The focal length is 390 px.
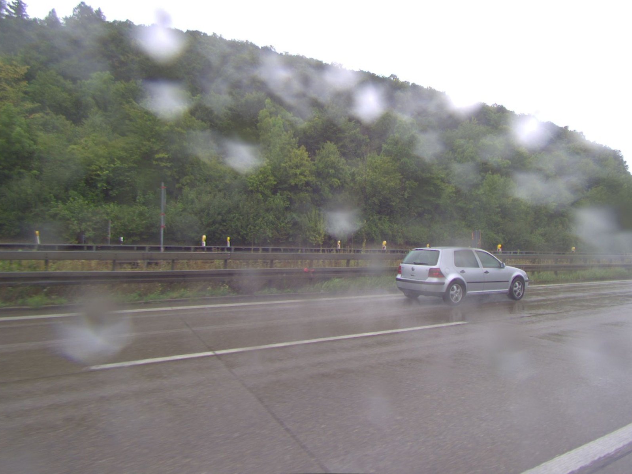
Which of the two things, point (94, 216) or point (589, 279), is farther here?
point (94, 216)

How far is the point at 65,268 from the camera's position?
8.78 metres

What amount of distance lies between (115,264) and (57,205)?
2410cm

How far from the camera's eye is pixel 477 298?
9.82 m

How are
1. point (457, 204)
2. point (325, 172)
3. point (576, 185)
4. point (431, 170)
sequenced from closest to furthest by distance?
point (325, 172) → point (431, 170) → point (457, 204) → point (576, 185)

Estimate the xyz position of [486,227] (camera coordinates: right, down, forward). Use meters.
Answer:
(23.66, -1.24, 52.99)

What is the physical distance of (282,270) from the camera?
36.3 feet

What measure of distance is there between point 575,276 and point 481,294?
11.7m

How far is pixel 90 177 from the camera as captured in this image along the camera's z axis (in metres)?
32.9

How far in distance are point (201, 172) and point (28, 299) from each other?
31677mm

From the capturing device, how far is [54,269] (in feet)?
28.5

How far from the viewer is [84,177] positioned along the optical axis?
113ft

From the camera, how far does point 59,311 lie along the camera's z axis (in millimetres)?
8428

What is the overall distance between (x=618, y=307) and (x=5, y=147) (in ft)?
124

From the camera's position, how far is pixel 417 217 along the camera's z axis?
1906 inches

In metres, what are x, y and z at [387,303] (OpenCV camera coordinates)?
(1.62, 1.43, 8.70)

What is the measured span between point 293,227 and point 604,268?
25.3 meters

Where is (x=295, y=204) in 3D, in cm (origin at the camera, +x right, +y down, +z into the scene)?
(-215, -330, 4100)

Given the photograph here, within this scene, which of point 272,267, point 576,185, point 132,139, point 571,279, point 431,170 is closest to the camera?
point 272,267

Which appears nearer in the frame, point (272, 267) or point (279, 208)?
point (272, 267)

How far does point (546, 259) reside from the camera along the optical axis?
62.9 feet

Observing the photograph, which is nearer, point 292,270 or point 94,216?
point 292,270

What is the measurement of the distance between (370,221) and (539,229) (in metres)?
32.9
